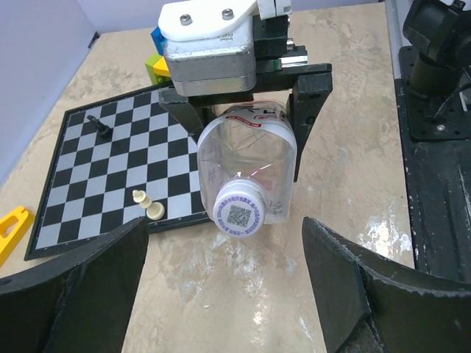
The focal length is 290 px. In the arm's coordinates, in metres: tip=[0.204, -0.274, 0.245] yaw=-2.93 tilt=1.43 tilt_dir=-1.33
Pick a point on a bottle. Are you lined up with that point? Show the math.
Bottle: pixel (247, 147)
Where the gripper would land, going straight down: (231, 236)
Offset right in the picture ≈ 0.010 m
Offset up in the picture ≈ 0.062 m
Picture right, in the arm's axes = (cos(yaw), sin(yaw)) = (cos(-2.93), sin(-2.93)) = (-0.978, -0.210)
Picture up, in the arm's axes = (-sin(yaw), cos(yaw)) = (0.210, -0.978)
Move = offset right · picture right + offset up · picture up = 0.010 · (-0.978, -0.210) + 0.062 · (0.210, -0.978) = (0.003, -0.063) m
New position = tip + move = (0.204, -0.274) + (0.003, -0.063) = (0.207, -0.337) m
Length of the move = √(0.003² + (-0.063)²) = 0.063 m
Lined up (within 0.02 m)? 0.063 ≥ 0.02, so no
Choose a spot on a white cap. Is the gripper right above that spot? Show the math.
White cap: pixel (241, 200)
Where the gripper would land, going straight down: (231, 236)
Offset right in the picture ≈ 0.009 m
Offset up in the picture ≈ 0.013 m
Picture right, in the arm's axes = (cos(yaw), sin(yaw)) = (cos(-2.93), sin(-2.93)) = (-0.978, -0.210)
Picture up, in the arm's axes = (-sin(yaw), cos(yaw)) = (0.210, -0.978)
Move = offset right · picture right + offset up · picture up = 0.009 · (-0.978, -0.210) + 0.013 · (0.210, -0.978) = (-0.006, -0.015) m
New position = tip + move = (0.204, -0.274) + (-0.006, -0.015) = (0.198, -0.289) m
Length of the move = √((-0.006)² + (-0.015)²) = 0.016 m
Lined up (within 0.02 m)? 0.016 < 0.02, so yes
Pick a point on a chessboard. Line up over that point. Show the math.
Chessboard: pixel (148, 154)
Where the gripper would land, going straight down: (231, 236)
Offset right in the picture ≈ -0.195 m
Offset up in the picture ≈ 0.234 m
Picture right, in the arm's axes = (cos(yaw), sin(yaw)) = (cos(-2.93), sin(-2.93)) = (-0.978, -0.210)
Picture up, in the arm's axes = (-sin(yaw), cos(yaw)) = (0.210, -0.978)
Move = offset right · picture right + offset up · picture up = -0.195 · (-0.978, -0.210) + 0.234 · (0.210, -0.978) = (0.240, -0.188) m
New position = tip + move = (0.204, -0.274) + (0.240, -0.188) = (0.444, -0.462) m
Length of the move = √(0.240² + (-0.188)²) = 0.305 m
Already lined up (within 0.02 m)? 0.305 ≥ 0.02, so no
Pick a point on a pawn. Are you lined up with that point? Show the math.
Pawn: pixel (154, 209)
Where the gripper would land, going straight down: (231, 236)
Offset right in the picture ≈ -0.159 m
Offset up in the picture ≈ 0.123 m
Picture right, in the arm's axes = (cos(yaw), sin(yaw)) = (cos(-2.93), sin(-2.93)) = (-0.978, -0.210)
Picture up, in the arm's axes = (-sin(yaw), cos(yaw)) = (0.210, -0.978)
Move = offset right · picture right + offset up · picture up = -0.159 · (-0.978, -0.210) + 0.123 · (0.210, -0.978) = (0.181, -0.087) m
New position = tip + move = (0.204, -0.274) + (0.181, -0.087) = (0.385, -0.361) m
Length of the move = √(0.181² + (-0.087)²) = 0.201 m
Lined up (within 0.02 m)? 0.201 ≥ 0.02, so no
